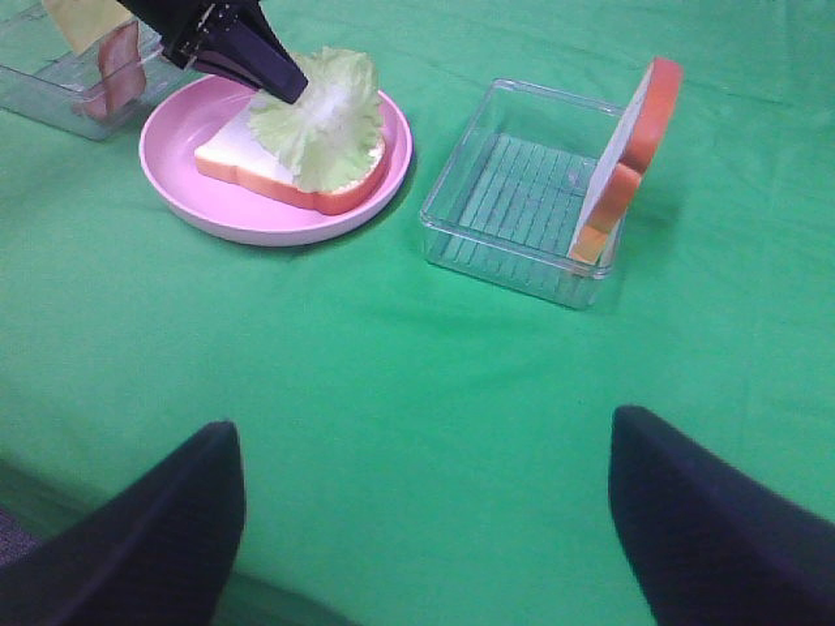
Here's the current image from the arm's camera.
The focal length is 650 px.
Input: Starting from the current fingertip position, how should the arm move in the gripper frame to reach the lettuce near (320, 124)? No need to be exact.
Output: left 62 millimetres; up 15 millimetres; forward 384 millimetres
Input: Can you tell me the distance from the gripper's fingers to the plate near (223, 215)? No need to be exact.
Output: approx. 402 millimetres
